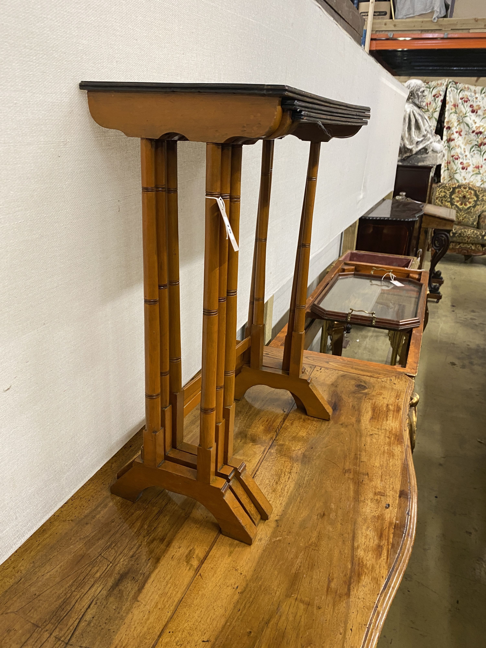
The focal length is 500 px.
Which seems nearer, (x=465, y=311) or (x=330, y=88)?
(x=330, y=88)

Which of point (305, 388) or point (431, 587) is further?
point (431, 587)

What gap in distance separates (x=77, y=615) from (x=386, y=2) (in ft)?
14.9

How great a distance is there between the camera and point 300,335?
3.21ft

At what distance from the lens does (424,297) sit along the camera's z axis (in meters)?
1.72

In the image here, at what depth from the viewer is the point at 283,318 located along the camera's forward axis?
5.99ft

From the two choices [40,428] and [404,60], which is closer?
[40,428]

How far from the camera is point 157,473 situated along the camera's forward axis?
74 cm

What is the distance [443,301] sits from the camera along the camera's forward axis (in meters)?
3.79

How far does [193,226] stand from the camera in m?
0.92

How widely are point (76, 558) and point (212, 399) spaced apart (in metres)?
0.29

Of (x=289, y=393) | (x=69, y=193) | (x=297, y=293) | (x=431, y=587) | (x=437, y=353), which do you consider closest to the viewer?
(x=69, y=193)

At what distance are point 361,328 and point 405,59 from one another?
7.87ft

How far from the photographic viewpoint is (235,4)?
34.7 inches

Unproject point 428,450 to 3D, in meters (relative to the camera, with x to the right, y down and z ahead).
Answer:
(0.79, 0.54, 2.12)

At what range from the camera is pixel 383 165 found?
9.86 ft

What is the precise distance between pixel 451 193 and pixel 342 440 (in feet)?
14.5

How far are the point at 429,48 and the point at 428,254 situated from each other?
77.2 inches

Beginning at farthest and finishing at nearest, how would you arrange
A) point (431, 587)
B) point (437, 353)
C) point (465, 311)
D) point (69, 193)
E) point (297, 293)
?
point (465, 311) > point (437, 353) > point (431, 587) > point (297, 293) > point (69, 193)

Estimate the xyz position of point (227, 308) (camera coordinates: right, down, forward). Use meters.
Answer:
(-0.02, -0.02, 0.65)

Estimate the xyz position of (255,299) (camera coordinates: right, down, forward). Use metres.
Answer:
(0.02, -0.05, 1.00)

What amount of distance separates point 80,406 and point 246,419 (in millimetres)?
398

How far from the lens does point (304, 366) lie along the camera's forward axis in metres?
1.24
